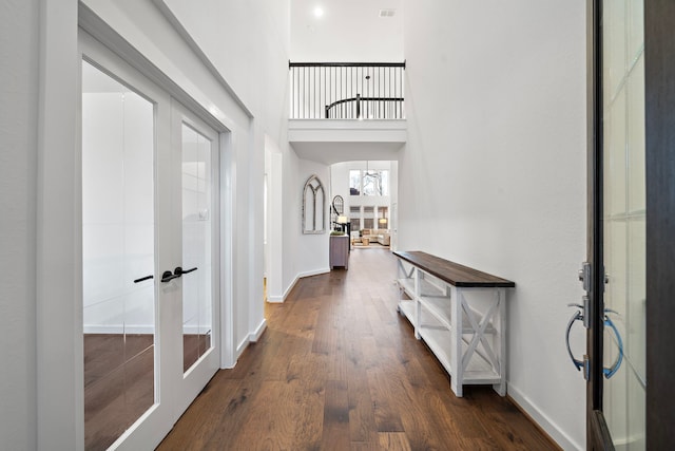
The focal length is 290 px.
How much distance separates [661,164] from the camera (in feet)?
1.56

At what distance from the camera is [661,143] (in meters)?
0.47

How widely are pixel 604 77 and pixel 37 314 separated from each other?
1827 millimetres

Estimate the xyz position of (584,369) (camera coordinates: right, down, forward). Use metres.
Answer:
(0.84, 0.49, 0.97)

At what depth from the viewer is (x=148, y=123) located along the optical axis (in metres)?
1.48

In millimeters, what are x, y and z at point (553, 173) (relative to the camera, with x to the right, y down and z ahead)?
(1170, -280, 1554)

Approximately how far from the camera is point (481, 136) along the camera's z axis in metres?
2.33

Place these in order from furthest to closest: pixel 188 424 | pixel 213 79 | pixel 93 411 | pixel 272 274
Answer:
1. pixel 272 274
2. pixel 213 79
3. pixel 188 424
4. pixel 93 411

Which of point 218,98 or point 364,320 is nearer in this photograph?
point 218,98

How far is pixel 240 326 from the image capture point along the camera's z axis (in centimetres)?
263

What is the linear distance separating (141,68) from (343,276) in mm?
5483

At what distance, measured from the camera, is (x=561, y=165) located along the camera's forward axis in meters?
1.50

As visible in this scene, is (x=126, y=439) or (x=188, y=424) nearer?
(x=126, y=439)

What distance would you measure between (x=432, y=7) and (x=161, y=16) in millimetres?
3334

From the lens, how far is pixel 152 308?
4.96 ft

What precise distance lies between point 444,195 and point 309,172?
365 centimetres

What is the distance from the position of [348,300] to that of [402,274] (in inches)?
38.4

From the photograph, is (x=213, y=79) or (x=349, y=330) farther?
(x=349, y=330)

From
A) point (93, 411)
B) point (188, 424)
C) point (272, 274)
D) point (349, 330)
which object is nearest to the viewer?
point (93, 411)

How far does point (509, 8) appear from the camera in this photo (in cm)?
191

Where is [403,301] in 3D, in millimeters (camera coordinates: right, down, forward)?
(850, 980, 3695)

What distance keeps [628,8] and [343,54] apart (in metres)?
8.23

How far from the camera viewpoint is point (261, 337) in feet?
9.77
